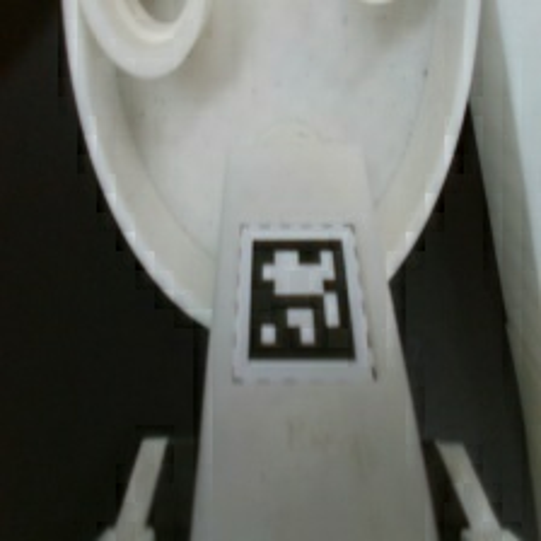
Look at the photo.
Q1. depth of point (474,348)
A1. Approximately 15.3 centimetres.

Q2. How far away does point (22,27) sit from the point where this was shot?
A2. Somewhere near 12.3 centimetres.

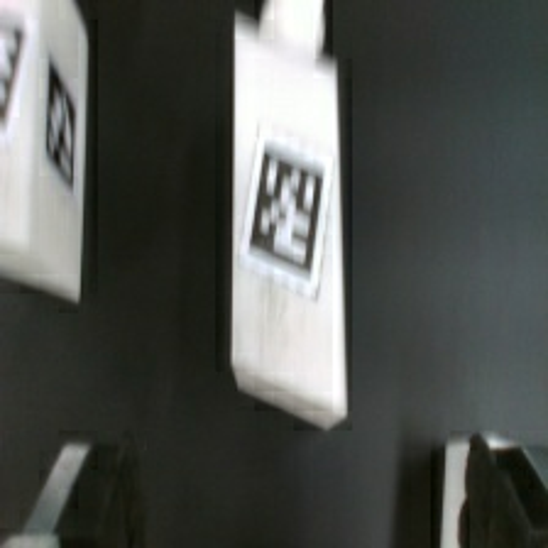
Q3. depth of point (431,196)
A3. Approximately 16.3 centimetres.

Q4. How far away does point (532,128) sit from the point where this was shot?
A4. Somewhere near 17.0 centimetres.

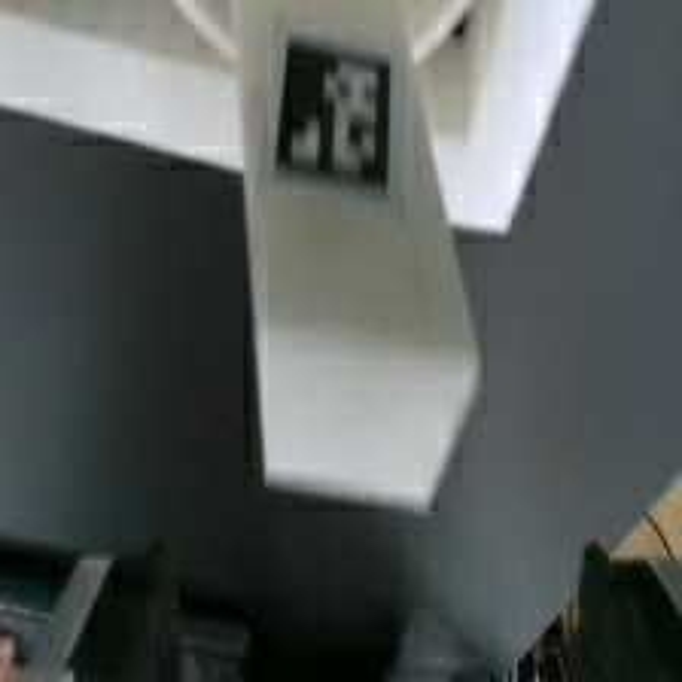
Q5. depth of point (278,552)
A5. Approximately 37.2 centimetres.

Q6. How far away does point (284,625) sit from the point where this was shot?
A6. Somewhere near 44.6 centimetres.

